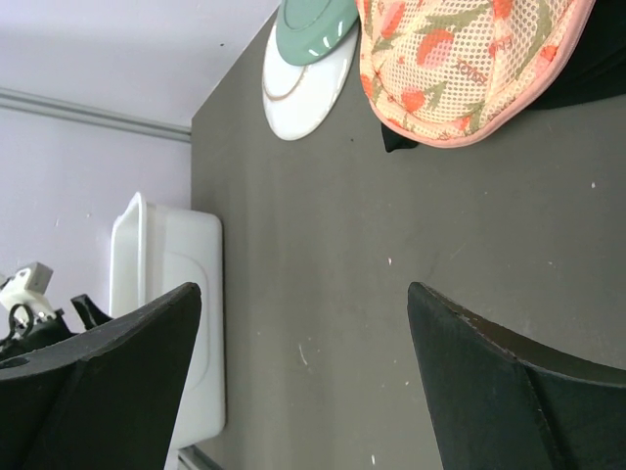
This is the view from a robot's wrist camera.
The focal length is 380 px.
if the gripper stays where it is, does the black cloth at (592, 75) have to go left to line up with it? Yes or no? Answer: Yes
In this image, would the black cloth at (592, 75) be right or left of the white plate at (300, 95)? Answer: Right
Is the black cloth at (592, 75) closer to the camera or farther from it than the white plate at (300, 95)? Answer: Closer
